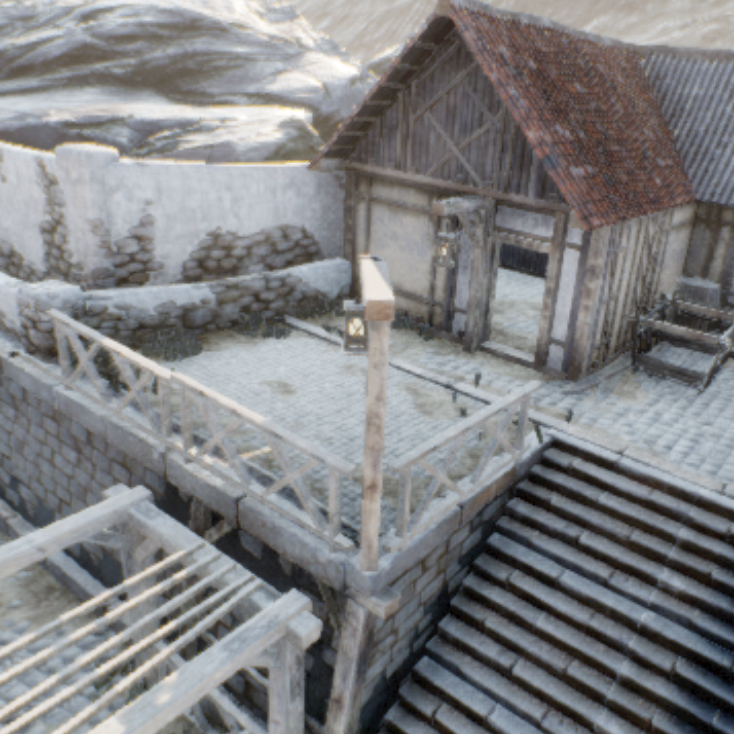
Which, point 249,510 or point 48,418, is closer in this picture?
point 249,510

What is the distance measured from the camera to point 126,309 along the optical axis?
11963mm

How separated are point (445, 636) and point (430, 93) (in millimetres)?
8877

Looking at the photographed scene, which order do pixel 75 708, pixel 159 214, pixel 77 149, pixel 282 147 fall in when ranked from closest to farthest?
pixel 75 708 → pixel 77 149 → pixel 159 214 → pixel 282 147

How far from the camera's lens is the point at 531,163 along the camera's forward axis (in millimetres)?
10551

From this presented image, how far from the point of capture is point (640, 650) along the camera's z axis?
24.8 ft

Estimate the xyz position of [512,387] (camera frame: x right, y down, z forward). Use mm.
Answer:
(2584, 349, 11198)

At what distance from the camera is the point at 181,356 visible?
1197 cm

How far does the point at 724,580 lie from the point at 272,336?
343 inches

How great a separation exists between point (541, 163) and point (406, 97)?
3.06m

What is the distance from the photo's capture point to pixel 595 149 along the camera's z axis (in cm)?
1092

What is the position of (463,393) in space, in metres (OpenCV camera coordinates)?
(1.66, 0.44, 10.87)

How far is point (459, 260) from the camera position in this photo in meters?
12.4

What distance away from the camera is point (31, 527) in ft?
40.7

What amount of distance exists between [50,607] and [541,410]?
27.1 feet

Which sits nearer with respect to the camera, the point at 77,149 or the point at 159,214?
the point at 77,149

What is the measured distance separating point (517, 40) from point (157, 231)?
713 cm

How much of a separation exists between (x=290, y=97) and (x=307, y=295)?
40.3 feet

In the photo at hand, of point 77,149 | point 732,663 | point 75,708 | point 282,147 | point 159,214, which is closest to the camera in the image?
point 732,663

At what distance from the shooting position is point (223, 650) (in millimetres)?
6415

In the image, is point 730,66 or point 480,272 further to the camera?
point 730,66

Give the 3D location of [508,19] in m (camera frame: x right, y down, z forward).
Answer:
(2.54, -6.15, 11.21)

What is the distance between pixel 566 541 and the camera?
878 centimetres
